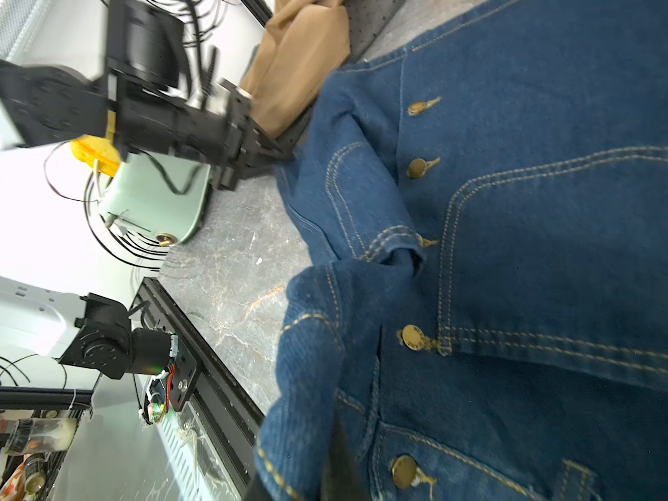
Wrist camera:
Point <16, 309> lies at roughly twenty-seven centimetres from the camera.
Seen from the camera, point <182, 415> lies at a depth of thirty-eight centimetres.
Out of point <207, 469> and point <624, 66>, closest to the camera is point <624, 66>.
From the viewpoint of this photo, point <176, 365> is forty-one centimetres away.
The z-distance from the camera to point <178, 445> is thirty-six centimetres.
